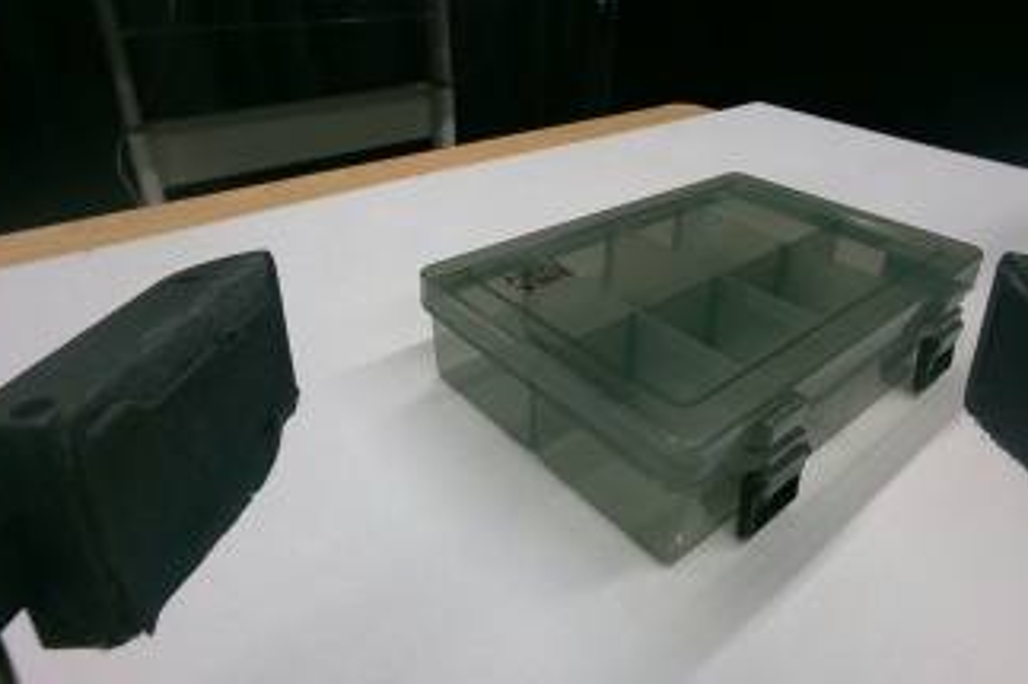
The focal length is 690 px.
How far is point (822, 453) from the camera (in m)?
0.250
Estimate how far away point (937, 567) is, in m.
0.207
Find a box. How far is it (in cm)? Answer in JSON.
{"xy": [673, 335], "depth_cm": 23.8}
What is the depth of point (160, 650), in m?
0.173
